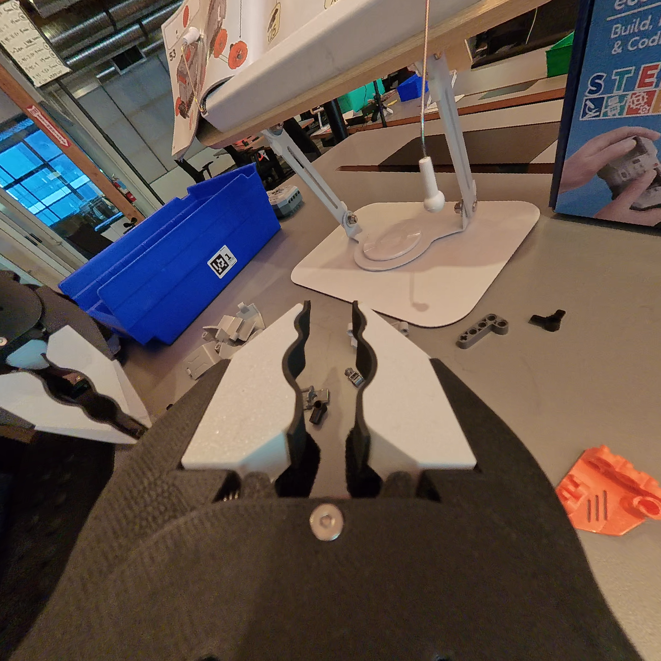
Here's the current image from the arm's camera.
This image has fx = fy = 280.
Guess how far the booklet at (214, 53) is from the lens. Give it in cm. approx. 19.9 cm
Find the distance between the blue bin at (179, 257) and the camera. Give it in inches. approx. 13.3 in
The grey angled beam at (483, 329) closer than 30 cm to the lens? yes
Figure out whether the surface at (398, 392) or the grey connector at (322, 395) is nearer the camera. the surface at (398, 392)
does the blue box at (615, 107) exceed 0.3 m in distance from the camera no
